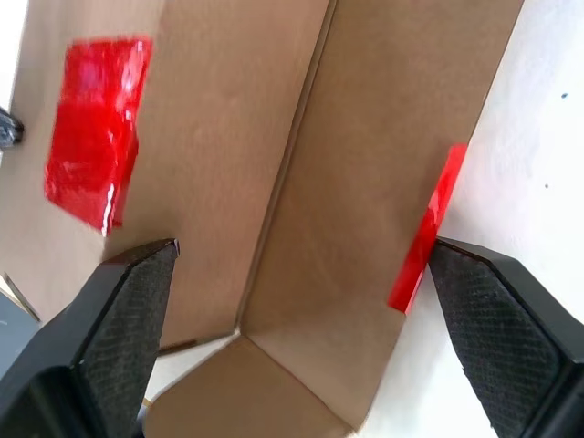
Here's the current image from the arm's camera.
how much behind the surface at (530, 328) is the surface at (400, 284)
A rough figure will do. 4 centimetres
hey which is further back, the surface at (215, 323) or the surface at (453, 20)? The surface at (215, 323)
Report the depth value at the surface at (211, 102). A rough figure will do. 9 centimetres
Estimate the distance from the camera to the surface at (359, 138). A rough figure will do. 11 centimetres
